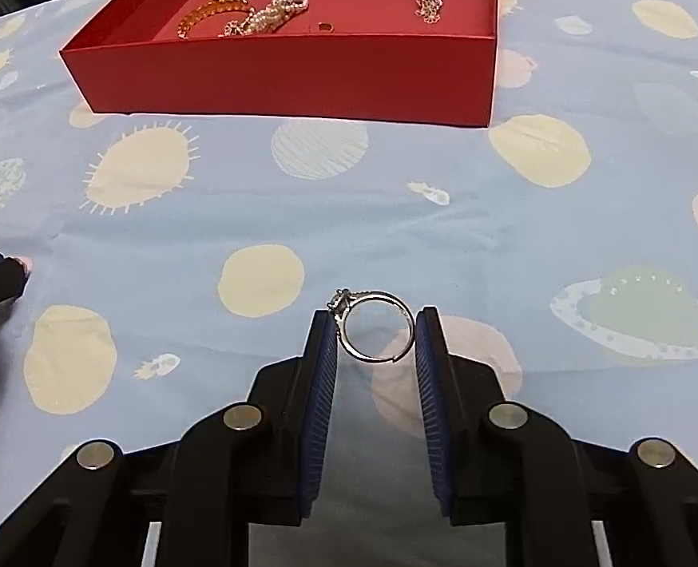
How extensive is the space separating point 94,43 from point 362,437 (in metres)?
0.27

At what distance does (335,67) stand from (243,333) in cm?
12.0

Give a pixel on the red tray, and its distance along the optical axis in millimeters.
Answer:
(294, 77), 212 millimeters

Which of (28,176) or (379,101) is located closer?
(379,101)

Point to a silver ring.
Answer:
[375,327]

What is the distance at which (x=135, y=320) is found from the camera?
18.8 cm

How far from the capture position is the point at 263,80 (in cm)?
21.7

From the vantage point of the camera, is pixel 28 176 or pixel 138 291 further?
pixel 28 176

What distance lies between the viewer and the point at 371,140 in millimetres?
219

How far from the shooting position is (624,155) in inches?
7.56

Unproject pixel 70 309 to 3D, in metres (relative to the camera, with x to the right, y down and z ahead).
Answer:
(-0.123, 0.016, 0.195)

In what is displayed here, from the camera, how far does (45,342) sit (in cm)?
18.8

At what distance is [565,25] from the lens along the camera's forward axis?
9.73 inches

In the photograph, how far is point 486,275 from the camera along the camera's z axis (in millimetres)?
176

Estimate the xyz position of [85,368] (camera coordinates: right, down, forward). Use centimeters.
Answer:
(-10.7, 3.9, 17.9)

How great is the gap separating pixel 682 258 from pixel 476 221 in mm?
87

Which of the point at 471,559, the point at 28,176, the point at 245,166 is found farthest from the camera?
the point at 28,176

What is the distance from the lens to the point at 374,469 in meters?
0.15

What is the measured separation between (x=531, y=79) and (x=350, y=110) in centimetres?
9.7
